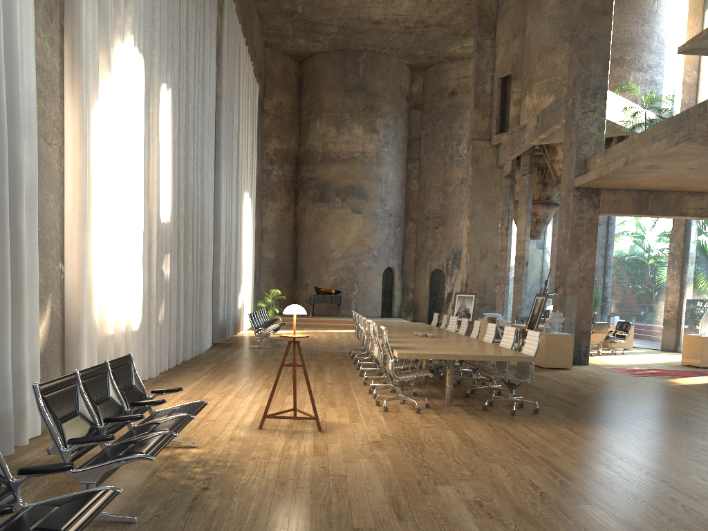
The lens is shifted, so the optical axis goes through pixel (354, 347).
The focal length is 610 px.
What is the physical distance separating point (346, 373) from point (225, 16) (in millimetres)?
9559

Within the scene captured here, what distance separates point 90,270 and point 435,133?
23174mm

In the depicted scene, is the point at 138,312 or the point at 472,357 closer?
the point at 472,357

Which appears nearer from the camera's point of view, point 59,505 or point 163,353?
point 59,505

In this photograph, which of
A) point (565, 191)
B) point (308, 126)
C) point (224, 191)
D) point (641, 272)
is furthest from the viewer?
point (641, 272)

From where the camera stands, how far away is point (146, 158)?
27.3 ft

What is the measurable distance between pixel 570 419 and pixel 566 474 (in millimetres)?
2479

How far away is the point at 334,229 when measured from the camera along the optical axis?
26232mm

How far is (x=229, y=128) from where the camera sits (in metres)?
15.2

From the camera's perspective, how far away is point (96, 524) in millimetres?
3620

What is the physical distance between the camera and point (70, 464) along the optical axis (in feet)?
9.86

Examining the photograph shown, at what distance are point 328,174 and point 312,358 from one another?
15274mm

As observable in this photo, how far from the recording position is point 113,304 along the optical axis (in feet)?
23.2

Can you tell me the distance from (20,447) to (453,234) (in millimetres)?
23385

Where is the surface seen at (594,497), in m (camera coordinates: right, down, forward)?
(1.75, 1.09, 4.44)

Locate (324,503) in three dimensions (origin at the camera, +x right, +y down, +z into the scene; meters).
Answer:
(-0.20, 1.06, 4.11)

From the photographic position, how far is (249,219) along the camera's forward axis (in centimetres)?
2032

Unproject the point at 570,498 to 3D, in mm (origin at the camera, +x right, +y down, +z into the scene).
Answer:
(1560, 1091, 4386)

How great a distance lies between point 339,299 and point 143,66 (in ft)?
56.9

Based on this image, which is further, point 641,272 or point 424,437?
point 641,272

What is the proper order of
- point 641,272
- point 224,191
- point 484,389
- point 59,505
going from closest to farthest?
point 59,505 → point 484,389 → point 224,191 → point 641,272

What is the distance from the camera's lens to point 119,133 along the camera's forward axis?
7118 mm

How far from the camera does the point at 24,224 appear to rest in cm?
489
